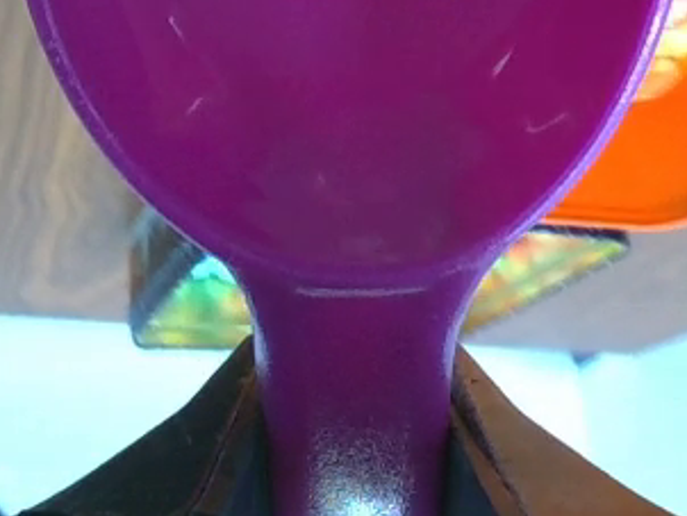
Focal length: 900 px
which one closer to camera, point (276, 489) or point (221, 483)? point (221, 483)
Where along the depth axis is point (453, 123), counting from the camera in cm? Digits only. 9.2
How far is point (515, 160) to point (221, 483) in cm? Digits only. 4.3
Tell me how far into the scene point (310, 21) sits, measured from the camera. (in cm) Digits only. 8.9
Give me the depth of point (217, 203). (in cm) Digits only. 9.1
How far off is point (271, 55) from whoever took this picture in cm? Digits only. 9.0
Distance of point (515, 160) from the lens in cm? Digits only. 9.1
